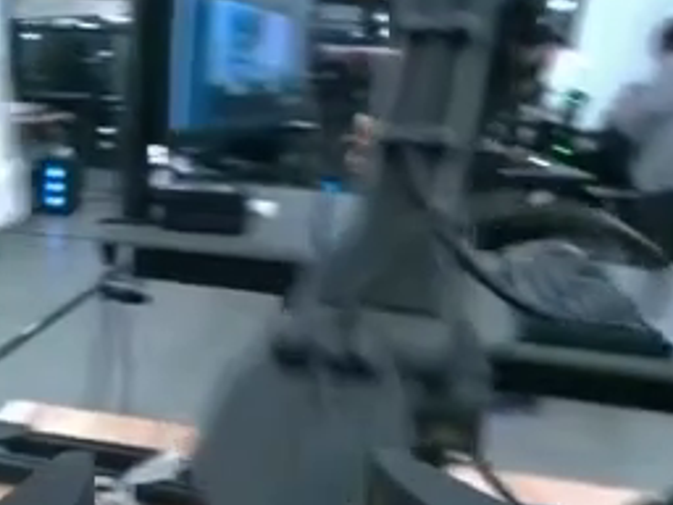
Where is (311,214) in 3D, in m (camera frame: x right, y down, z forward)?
(-0.042, -0.054, 1.264)

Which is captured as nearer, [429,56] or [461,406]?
[461,406]

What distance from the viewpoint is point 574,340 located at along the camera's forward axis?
1010 mm

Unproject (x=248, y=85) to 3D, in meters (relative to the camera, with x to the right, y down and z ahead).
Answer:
(-0.132, -0.241, 1.264)

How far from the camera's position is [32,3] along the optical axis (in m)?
5.312

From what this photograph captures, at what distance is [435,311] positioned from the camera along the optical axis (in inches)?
13.48

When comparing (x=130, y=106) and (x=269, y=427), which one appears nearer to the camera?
(x=269, y=427)

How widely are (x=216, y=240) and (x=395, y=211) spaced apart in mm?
726

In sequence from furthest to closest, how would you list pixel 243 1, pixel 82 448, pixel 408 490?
pixel 243 1 → pixel 82 448 → pixel 408 490

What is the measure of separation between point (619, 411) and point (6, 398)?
250.6 cm

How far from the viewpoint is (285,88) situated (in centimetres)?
146.8

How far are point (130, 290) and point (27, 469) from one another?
1.639 feet

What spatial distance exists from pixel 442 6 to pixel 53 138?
5.660m

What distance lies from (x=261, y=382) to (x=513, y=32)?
0.774 ft

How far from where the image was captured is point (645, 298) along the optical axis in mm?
1225

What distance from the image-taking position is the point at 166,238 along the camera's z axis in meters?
1.071

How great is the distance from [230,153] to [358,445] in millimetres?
990

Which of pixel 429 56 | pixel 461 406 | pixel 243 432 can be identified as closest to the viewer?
pixel 243 432

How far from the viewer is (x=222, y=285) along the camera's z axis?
42.01 inches

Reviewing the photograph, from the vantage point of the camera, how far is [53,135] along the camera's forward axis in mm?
5650

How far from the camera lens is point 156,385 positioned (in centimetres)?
299.9

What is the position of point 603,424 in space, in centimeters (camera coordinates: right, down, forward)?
(28.5, 19.2, 100.7)
